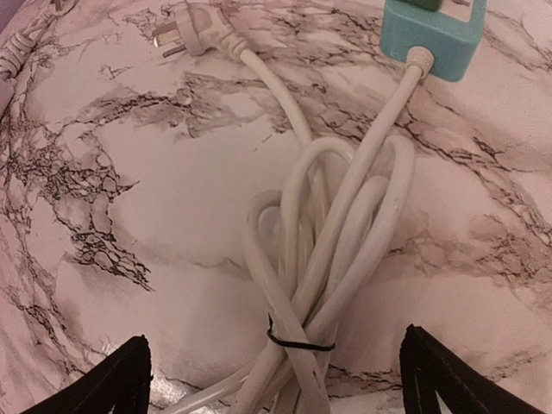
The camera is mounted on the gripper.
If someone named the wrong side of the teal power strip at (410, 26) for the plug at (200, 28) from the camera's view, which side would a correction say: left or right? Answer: left
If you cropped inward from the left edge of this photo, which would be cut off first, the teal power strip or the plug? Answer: the plug
